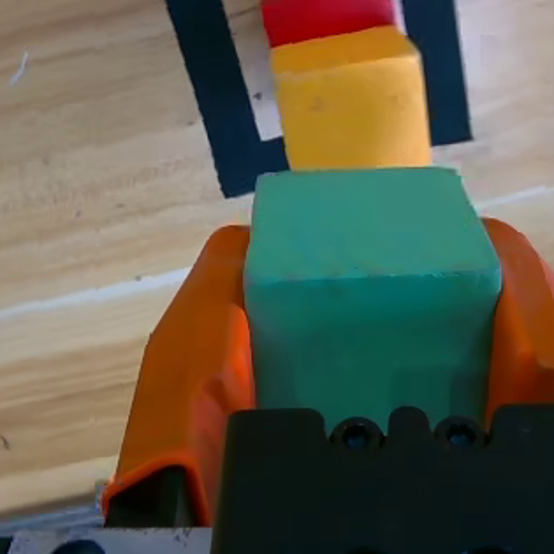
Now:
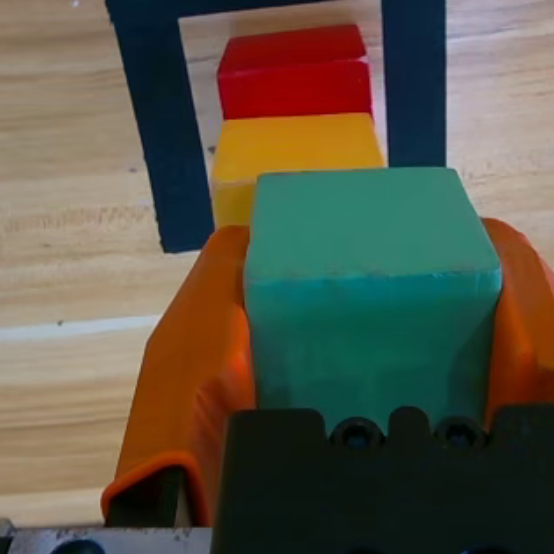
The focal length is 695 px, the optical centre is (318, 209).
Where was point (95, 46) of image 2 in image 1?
[148, 14]
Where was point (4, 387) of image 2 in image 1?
[94, 348]
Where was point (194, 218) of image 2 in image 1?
[247, 163]
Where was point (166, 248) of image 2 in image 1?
[227, 194]
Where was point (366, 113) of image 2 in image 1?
[391, 25]
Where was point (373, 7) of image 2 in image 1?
out of view
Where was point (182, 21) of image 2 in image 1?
out of view
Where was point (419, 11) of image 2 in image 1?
out of view
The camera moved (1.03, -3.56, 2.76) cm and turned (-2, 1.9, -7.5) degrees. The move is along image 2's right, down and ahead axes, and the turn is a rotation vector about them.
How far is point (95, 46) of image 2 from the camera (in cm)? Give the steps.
In image 1: (148, 14)
Lens distortion: small
Corrected for the turn = (148, 14) rotated by (2, -1.9, 7.5) degrees = (151, -37)
Shift in y = -37 - 46 = -83 px
Pixels from centre = -37 - 209 = -246 px
Depth = (focal length × move down - pixels from centre × move ahead) / shift = (695 × (-3.56) - (-246) × 2.76) / (-83) = (-2474.2 - (-678.96)) / (-83) = -1795.24 / (-83) = 21.6 cm
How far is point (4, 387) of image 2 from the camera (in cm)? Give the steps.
In image 1: (94, 348)
Lens distortion: small
Corrected for the turn = (94, 348) rotated by (2, -1.9, 7.5) degrees = (55, 292)
Shift in y = 292 - 387 = -95 px
Pixels from centre = 292 - 209 = 83 px
Depth = (focal length × move down - pixels from centre × move ahead) / shift = (695 × (-3.56) - 83 × 2.76) / (-95) = (-2474.2 - 229.08) / (-95) = -2703.28 / (-95) = 28.5 cm
